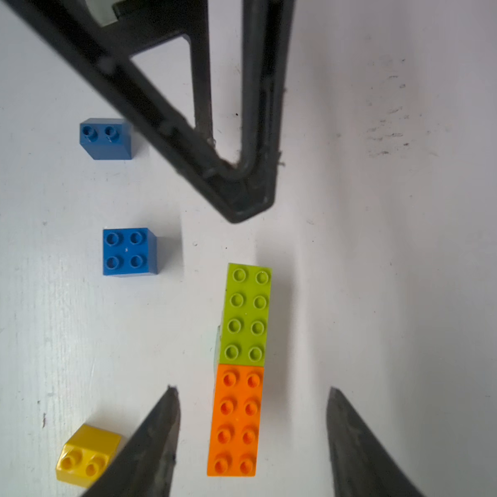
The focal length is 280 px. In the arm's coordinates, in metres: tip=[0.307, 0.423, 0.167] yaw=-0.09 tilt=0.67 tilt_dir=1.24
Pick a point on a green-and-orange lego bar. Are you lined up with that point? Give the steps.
Green-and-orange lego bar: pixel (244, 326)
Going straight down, the gripper lands at: (221, 354)
Gap right in the picture ≈ 0.015 m
Gap up in the picture ≈ 0.017 m
Picture right, in the arm's axes = (cos(yaw), sin(yaw)) = (cos(-0.09), sin(-0.09)) = (0.996, -0.090)
Picture up, in the arm's axes = (-sin(yaw), cos(yaw)) = (0.090, 0.996)
Move = gap right * picture right + gap up * picture up = 0.015 * (0.996, -0.090) + 0.017 * (0.090, 0.996) = (0.016, 0.016) m
New position = tip + move = (0.307, 0.423) + (0.016, 0.016) = (0.323, 0.439) m
Distance to move = sqrt(0.016^2 + 0.016^2) = 0.023 m
Lined up (within 0.02 m)? 0.023 >= 0.02, so no
